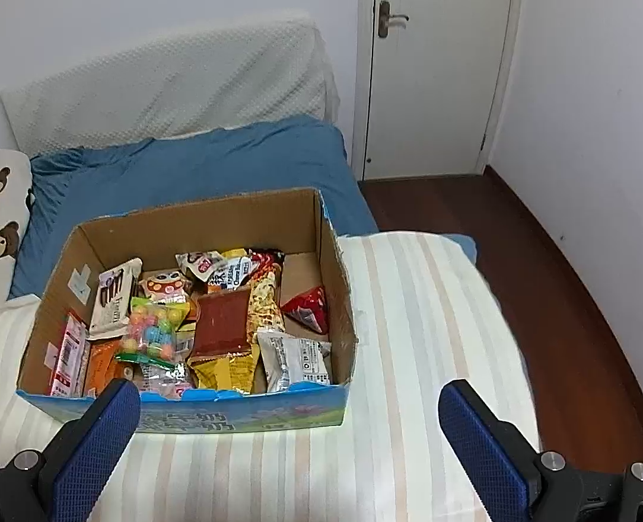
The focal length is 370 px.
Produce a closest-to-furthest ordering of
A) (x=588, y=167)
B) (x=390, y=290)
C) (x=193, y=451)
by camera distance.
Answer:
(x=193, y=451) < (x=390, y=290) < (x=588, y=167)

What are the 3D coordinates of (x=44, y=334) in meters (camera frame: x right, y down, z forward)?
(-0.348, 0.090, 0.358)

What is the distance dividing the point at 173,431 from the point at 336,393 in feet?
0.672

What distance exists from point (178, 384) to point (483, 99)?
93.89 inches

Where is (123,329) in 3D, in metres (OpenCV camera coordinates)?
(-0.267, 0.091, 0.437)

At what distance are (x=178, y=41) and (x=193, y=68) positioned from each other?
16.3 cm

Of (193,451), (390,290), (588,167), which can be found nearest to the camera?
(193,451)

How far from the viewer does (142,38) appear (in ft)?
4.657

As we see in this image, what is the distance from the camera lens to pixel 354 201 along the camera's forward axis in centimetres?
132.3

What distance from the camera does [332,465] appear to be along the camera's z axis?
35.4 cm

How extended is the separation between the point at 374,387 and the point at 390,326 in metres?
0.091

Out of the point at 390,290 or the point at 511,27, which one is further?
the point at 511,27

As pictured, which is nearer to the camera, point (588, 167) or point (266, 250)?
point (266, 250)

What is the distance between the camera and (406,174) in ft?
7.804

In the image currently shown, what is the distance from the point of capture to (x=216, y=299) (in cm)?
44.8

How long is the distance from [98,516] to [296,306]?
0.373 m

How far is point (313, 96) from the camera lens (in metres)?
1.725

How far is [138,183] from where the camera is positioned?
4.644ft

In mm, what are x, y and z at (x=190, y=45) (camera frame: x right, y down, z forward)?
(-600, -1046, 1447)

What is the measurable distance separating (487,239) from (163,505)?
1872 millimetres

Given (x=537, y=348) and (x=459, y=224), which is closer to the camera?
(x=537, y=348)

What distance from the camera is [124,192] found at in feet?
4.532

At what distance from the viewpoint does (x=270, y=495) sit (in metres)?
0.330
